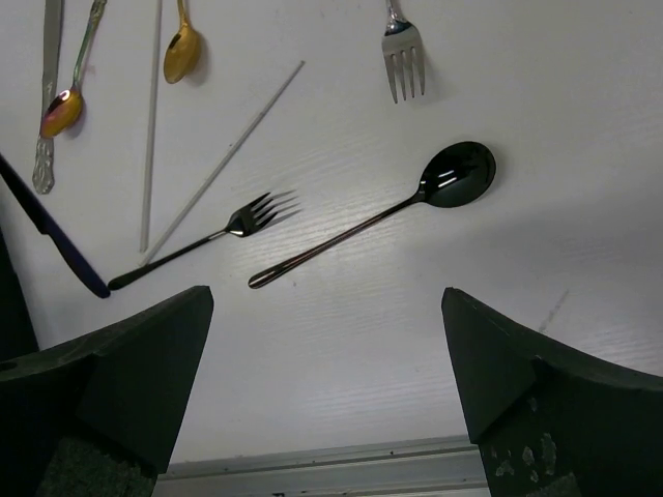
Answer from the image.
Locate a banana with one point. I can't answer that: there isn't a banana in the photo.
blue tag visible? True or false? False.
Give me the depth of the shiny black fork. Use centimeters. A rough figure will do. Around 33 cm.
